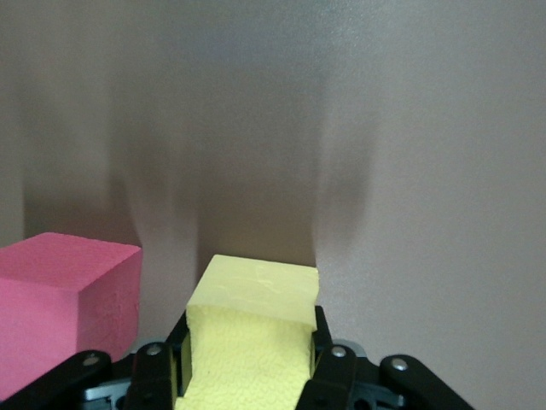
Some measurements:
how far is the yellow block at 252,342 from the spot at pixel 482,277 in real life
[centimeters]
14.1 cm
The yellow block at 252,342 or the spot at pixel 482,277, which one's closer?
the yellow block at 252,342
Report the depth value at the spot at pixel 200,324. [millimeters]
132 mm
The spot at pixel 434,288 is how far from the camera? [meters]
0.191 m
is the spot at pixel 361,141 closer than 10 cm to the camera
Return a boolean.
false
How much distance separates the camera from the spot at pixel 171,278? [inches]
7.7 in
